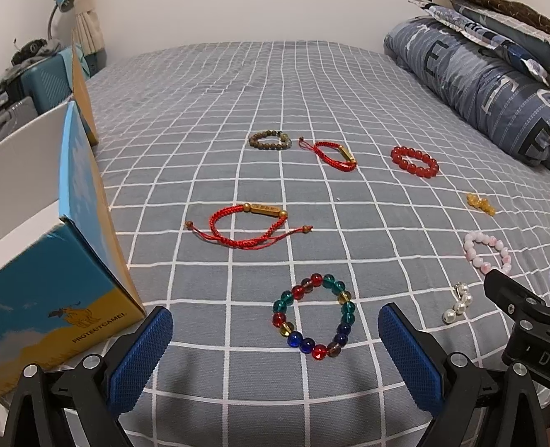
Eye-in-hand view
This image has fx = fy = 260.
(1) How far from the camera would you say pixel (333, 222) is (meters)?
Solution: Looks like 0.242 meters.
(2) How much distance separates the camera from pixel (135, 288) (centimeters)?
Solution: About 18.7 centimeters.
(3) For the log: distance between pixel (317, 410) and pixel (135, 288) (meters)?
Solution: It's about 0.169 meters.
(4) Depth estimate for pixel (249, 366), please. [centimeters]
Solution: About 14.4 centimeters from the camera.
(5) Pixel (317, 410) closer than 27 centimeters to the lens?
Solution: yes
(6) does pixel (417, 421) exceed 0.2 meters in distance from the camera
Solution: no
